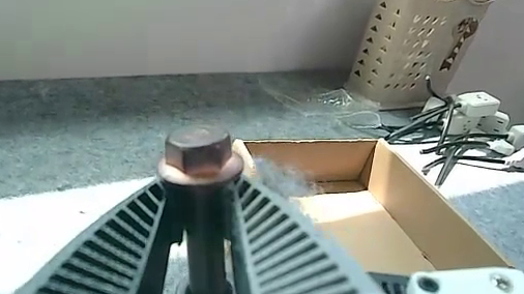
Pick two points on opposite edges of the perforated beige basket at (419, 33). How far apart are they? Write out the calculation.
Physical size ≈ 12.4 cm
Edge pixels: (366, 28), (460, 61)
Size in pixels = √((460 − 366)² + (61 − 28)²) = 100 px
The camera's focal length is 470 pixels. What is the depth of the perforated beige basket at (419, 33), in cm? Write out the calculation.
Distance = focal length × physical size ÷ size in pixels = 470 × 12.4 ÷ 100 = 58.3 cm
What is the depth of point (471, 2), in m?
0.55
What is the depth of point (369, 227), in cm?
39.5
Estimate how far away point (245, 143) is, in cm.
37.3
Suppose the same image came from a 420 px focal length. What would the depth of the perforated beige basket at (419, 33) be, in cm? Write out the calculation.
Distance = focal length × physical size ÷ size in pixels = 420 × 12.4 ÷ 100 = 52.1 cm
